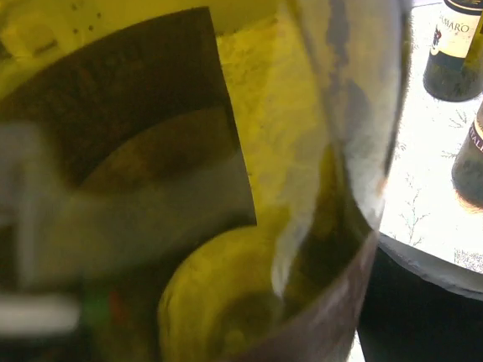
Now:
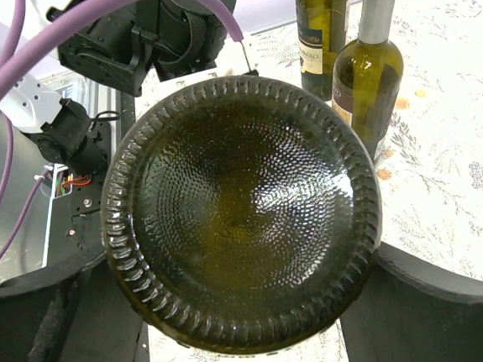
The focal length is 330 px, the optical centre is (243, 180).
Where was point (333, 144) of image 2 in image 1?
moved
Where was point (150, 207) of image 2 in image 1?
moved
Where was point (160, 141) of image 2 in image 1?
moved
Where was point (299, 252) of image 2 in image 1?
moved
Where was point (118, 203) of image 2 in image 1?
moved
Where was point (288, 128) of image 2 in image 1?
moved
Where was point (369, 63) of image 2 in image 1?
out of view
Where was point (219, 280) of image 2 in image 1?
moved
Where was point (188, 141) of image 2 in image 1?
moved
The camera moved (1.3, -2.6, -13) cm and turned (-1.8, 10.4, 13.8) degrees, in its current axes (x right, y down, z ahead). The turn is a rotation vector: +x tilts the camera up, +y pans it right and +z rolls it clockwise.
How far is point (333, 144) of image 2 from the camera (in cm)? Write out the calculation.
Same point in image 1: it moved, so can't triangulate
Estimated depth: about 9.2 cm
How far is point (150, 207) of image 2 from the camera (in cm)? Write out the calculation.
Same point in image 1: it moved, so can't triangulate
Estimated depth: about 8.8 cm
